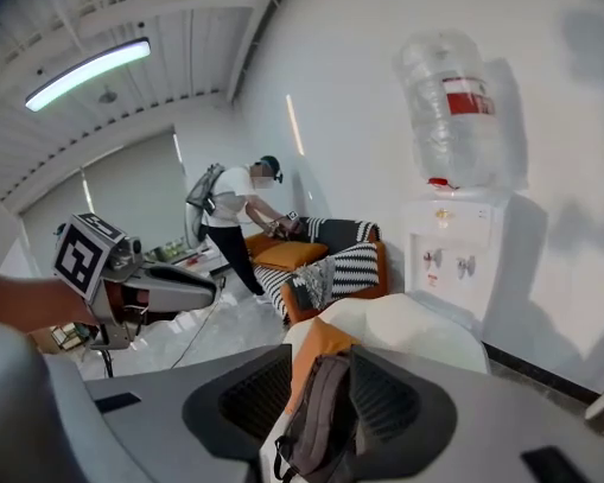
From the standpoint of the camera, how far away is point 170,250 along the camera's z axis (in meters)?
2.54

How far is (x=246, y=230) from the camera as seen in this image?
2.68m

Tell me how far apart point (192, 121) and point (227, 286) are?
2.48 metres

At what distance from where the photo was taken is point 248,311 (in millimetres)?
1585

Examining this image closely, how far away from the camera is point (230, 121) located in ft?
8.09

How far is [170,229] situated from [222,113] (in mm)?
1957

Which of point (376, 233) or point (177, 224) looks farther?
point (177, 224)

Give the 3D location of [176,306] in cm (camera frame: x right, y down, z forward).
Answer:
(-15.2, 7.5, 18.4)

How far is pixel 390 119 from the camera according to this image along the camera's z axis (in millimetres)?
683

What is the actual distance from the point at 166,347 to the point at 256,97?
2.78 metres

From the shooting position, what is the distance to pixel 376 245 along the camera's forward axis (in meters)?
0.97

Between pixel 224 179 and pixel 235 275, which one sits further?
pixel 235 275

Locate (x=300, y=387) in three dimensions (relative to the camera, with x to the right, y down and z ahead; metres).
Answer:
(-0.012, 0.444, 0.446)

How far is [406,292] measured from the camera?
21.78 inches

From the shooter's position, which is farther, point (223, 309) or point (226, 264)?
point (226, 264)

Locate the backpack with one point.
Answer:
(319, 427)

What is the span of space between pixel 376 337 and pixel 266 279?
0.93m

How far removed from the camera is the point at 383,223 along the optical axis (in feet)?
3.12
